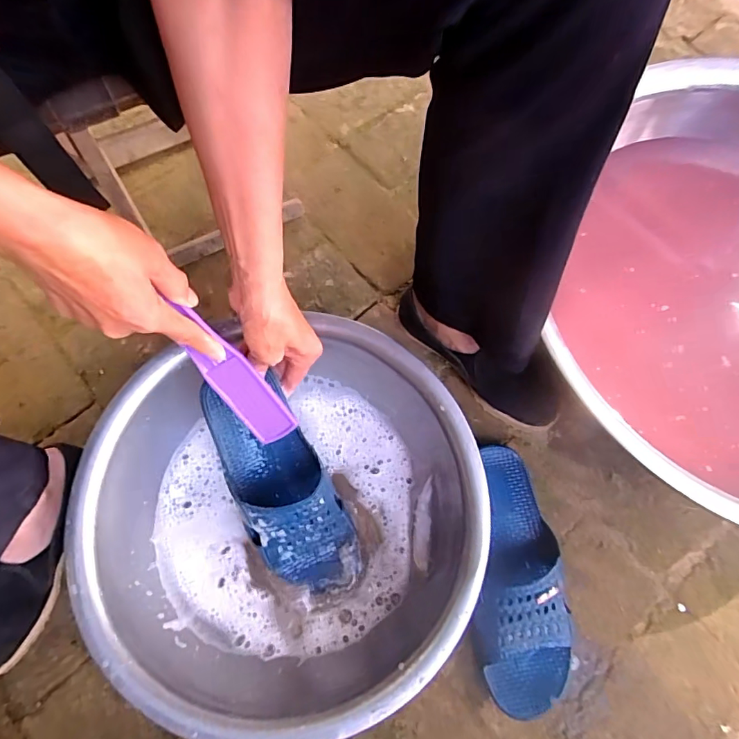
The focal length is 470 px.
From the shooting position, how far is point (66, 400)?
1.918ft

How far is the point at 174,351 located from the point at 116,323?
0.514ft

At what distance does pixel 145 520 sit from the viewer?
1.660 ft

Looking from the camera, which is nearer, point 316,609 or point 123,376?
point 316,609

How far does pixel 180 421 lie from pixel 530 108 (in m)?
0.46

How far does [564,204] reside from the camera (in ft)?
1.10

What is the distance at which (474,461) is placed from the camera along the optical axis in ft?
1.47

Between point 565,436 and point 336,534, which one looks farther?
point 565,436

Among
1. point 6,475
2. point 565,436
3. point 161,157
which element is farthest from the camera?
point 161,157

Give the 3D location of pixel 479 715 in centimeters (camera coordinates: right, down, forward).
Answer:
(11.2, 35.1, 47.7)

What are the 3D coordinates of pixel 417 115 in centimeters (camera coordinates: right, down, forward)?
(7.4, -39.3, 72.1)

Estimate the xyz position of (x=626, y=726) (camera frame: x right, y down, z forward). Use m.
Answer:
(0.255, 0.353, 0.463)

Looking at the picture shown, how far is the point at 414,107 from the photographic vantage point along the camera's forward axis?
0.72 meters

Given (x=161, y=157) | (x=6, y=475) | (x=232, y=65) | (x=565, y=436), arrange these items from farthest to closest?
1. (x=161, y=157)
2. (x=565, y=436)
3. (x=6, y=475)
4. (x=232, y=65)

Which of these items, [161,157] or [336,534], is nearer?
[336,534]

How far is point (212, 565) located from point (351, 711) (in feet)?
0.67

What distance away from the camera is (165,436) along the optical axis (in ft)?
1.72

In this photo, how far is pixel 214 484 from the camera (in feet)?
1.76

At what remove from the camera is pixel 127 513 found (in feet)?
1.59

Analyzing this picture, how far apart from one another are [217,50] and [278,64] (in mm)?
38

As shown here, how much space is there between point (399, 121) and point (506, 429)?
0.49 m

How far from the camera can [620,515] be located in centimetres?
53.0

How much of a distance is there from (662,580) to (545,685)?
0.571 ft
